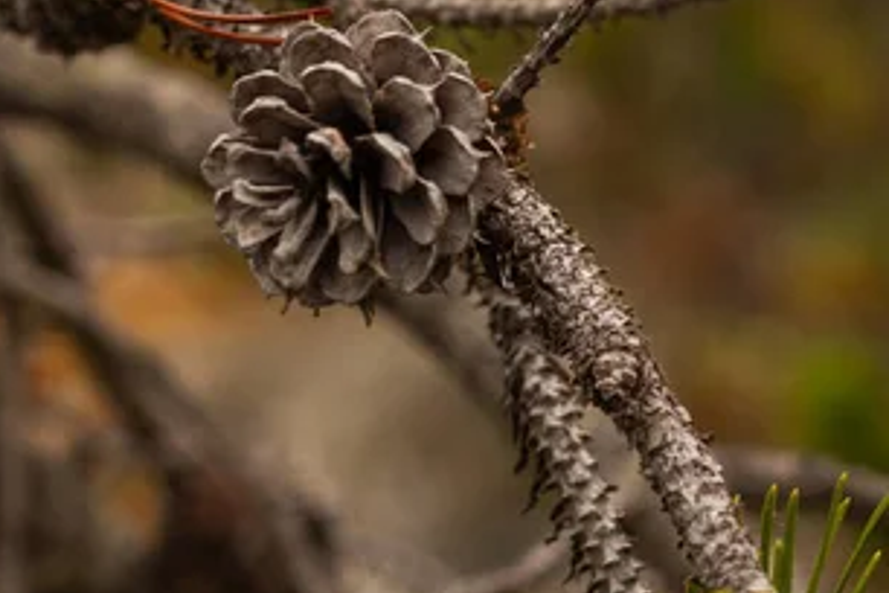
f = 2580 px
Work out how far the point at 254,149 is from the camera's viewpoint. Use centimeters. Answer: 37.9 centimeters
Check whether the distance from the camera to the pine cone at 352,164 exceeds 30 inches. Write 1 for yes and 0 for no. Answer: 0
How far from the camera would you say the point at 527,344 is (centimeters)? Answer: 38.5 centimeters
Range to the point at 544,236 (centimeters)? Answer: 37.4 centimeters
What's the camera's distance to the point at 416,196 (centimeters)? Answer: 37.6 centimeters
